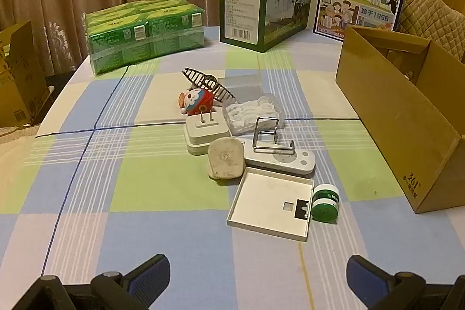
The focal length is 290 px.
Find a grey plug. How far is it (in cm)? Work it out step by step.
Pixel: (225, 160)
Edges: (224, 136), (228, 180)
Size in the image = sqrt((228 - 224)^2 + (180 - 136)^2) = 44 px
Actual size ≈ 5.2 cm
Distance = focal length * actual size / size in the image = 290 * 5.2 / 44 = 34.3 cm
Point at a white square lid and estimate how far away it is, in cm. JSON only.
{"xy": [273, 206], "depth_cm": 33.3}
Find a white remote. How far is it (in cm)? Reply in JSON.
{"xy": [282, 162], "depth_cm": 36.1}
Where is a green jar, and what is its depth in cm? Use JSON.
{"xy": [325, 203], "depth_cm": 30.6}
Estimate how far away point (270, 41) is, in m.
0.61
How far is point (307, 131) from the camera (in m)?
0.43
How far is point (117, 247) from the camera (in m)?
0.28
